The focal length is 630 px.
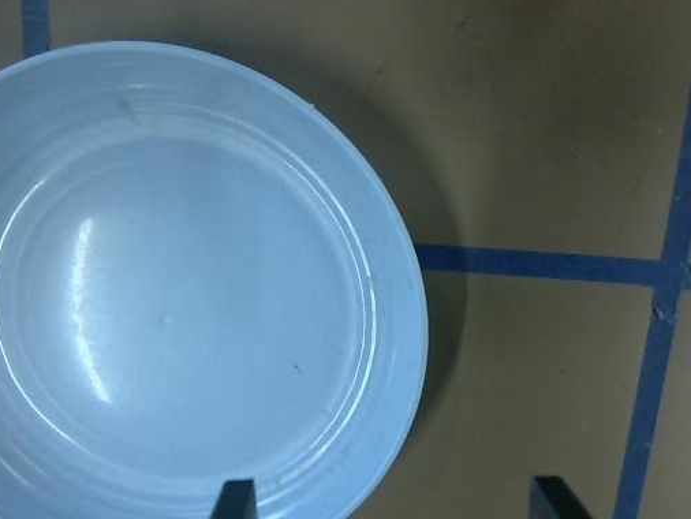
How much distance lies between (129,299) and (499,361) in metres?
0.145

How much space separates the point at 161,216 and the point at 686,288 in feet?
0.650

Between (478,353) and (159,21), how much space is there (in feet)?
0.558

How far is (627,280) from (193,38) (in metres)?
0.182

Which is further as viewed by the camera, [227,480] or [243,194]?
[227,480]

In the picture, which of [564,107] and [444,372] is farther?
[444,372]

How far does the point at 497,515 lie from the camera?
259mm

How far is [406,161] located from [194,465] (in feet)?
0.484

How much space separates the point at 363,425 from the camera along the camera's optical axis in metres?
0.241

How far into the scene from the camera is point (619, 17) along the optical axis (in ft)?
0.714

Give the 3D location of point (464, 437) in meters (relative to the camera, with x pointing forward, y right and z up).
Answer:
(0.253, 0.048, -0.072)

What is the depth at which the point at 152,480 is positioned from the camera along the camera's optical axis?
257 mm

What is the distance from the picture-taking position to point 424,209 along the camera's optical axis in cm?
23.5

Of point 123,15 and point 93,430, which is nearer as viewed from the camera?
point 123,15

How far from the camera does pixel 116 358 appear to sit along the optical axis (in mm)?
248

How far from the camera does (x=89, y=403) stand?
0.252 meters

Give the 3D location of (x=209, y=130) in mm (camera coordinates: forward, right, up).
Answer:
(225, -48, 46)

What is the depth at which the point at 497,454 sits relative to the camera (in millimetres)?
254

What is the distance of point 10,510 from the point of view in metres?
0.246

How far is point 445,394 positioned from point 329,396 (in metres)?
0.046

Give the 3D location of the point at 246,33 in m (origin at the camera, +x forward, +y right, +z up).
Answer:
(0.226, -0.035, 0.080)
